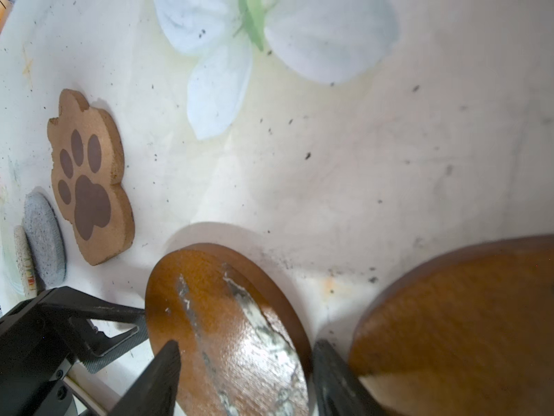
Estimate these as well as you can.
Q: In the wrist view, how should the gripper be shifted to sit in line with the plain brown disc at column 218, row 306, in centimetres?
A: left 1.1, up 0.7
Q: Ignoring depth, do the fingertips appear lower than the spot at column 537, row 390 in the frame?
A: no
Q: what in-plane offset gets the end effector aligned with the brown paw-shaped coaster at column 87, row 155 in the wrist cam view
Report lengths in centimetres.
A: left 11.4, up 5.1
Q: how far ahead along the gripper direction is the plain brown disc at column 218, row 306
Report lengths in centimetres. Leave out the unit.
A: 1.7
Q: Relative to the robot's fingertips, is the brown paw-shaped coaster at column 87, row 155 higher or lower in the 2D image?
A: higher
